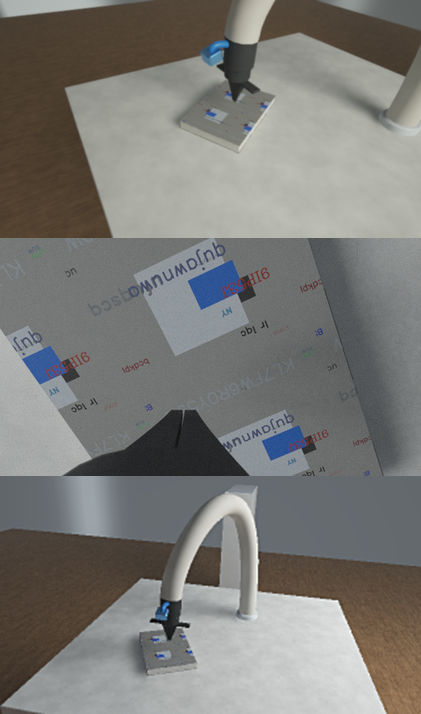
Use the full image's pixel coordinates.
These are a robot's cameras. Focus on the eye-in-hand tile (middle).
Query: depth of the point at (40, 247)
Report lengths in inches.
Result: 5.3 inches
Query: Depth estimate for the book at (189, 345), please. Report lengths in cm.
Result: 15.4 centimetres
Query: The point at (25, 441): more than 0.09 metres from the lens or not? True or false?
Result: True
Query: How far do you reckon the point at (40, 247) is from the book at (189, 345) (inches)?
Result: 3.3 inches
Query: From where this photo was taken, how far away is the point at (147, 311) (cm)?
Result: 14.7 centimetres
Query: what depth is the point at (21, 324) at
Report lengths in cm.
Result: 14.6 centimetres
